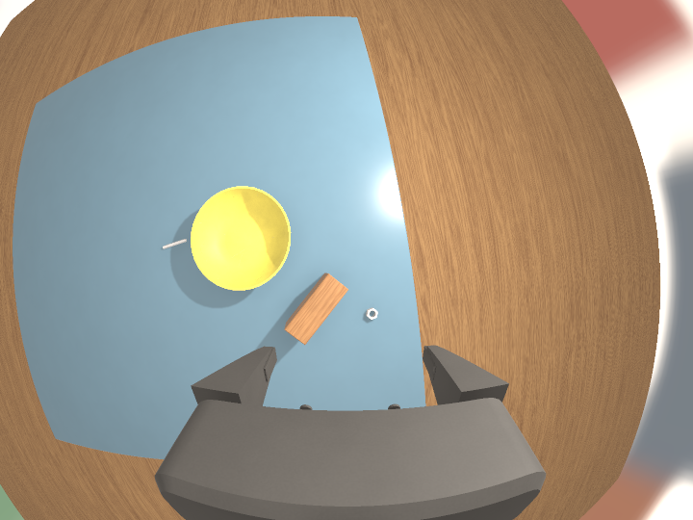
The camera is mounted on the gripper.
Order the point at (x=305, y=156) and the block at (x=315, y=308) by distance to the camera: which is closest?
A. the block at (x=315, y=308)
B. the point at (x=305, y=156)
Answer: A
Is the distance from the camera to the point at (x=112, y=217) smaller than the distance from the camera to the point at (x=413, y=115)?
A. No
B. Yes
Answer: B
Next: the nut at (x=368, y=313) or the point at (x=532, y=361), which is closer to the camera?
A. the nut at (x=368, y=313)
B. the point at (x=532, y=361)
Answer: A
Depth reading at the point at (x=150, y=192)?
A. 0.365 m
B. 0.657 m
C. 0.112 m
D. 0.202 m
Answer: A
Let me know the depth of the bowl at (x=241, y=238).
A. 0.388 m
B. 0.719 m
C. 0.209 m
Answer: A
